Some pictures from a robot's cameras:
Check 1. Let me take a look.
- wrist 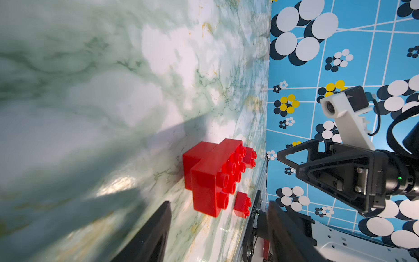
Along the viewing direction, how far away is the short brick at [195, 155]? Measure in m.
Close to 0.129 meters.

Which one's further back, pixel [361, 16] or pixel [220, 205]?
Pixel [361, 16] is further.

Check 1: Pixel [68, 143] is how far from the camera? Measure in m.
Its depth is about 0.063 meters.

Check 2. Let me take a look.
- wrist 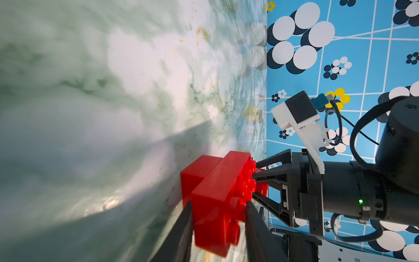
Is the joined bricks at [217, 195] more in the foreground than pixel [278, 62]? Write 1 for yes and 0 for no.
1

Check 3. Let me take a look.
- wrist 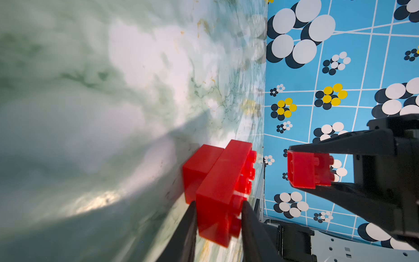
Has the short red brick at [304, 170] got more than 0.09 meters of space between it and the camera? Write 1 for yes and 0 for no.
1

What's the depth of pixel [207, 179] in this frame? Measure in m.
Depth: 0.093 meters.

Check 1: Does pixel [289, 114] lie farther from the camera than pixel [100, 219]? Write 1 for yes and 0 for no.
1

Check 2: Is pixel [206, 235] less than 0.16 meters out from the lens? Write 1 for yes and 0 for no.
1

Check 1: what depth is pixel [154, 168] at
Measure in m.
It's roughly 0.104 meters from the lens.

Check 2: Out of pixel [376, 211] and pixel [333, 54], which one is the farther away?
Pixel [333, 54], I'd say.

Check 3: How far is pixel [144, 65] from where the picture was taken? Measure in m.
Its depth is about 0.072 meters.

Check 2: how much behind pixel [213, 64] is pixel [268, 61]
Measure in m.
0.440 meters farther.

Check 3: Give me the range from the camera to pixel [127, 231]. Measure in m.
Close to 0.073 meters.

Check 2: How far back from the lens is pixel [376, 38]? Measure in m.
I'd say 0.437 meters.

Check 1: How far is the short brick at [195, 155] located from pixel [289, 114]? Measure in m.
About 0.613 meters, straight-line.

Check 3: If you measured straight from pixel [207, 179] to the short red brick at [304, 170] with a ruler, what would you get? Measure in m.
About 0.107 meters, straight-line.

